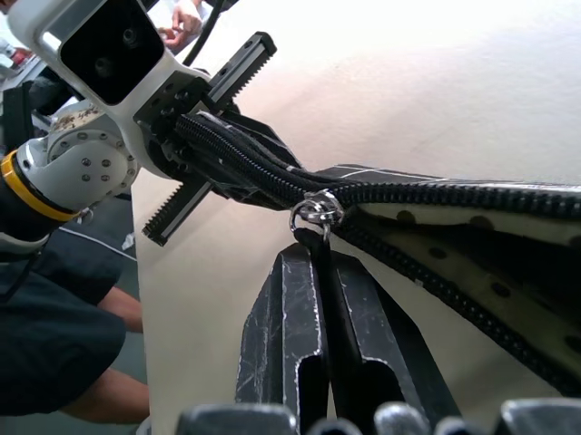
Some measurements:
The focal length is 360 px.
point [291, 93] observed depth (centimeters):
27.6
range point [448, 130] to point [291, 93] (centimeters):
13.5
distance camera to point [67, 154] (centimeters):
21.4
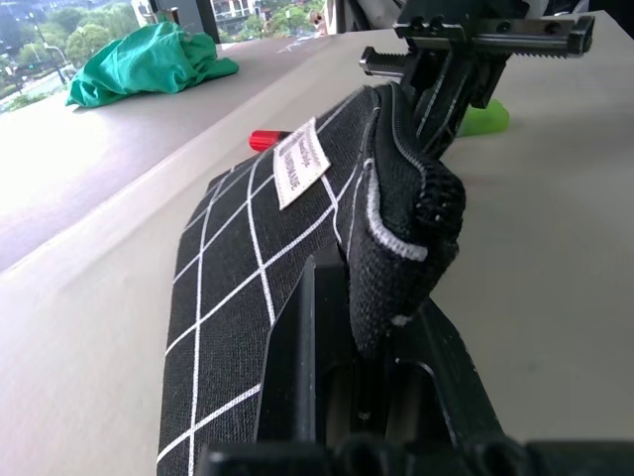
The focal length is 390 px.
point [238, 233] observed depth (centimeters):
15.8
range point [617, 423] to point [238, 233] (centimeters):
13.7
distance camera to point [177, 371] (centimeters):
13.3
